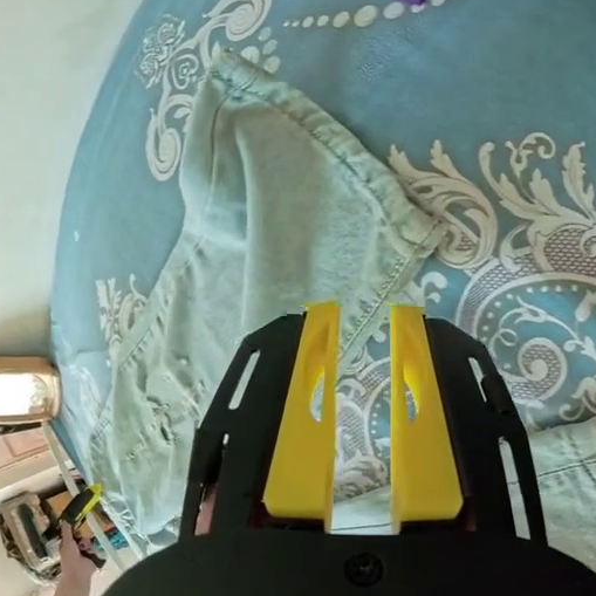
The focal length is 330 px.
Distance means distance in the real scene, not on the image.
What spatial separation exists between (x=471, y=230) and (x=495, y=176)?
0.032 meters

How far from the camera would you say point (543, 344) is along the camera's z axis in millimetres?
138

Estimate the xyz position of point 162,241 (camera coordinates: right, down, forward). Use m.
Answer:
(-0.148, -0.061, 0.343)

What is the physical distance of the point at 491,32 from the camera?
129 millimetres

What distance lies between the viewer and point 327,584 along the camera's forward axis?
1.57 inches

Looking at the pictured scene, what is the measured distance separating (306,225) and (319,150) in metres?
0.051

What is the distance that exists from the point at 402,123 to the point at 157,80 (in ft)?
1.089

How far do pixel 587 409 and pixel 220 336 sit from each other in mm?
283

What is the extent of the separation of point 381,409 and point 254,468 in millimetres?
161

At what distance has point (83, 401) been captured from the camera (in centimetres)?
68.5

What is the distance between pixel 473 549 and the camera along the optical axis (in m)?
0.040

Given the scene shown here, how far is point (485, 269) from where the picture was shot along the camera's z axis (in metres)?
0.154

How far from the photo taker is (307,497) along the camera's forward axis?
59mm

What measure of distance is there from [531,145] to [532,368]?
119mm

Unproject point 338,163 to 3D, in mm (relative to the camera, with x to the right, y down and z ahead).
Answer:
(24, -86, 199)

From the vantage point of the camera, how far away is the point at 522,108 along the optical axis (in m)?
0.128

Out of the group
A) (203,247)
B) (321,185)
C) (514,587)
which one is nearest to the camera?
(514,587)

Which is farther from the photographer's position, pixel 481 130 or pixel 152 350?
pixel 152 350

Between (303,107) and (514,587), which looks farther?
(303,107)

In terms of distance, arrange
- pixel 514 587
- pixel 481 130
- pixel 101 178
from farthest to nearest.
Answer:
pixel 101 178 > pixel 481 130 > pixel 514 587

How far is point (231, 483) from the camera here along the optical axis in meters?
0.064

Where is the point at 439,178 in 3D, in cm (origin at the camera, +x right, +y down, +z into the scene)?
(7.6, -6.7, 16.4)
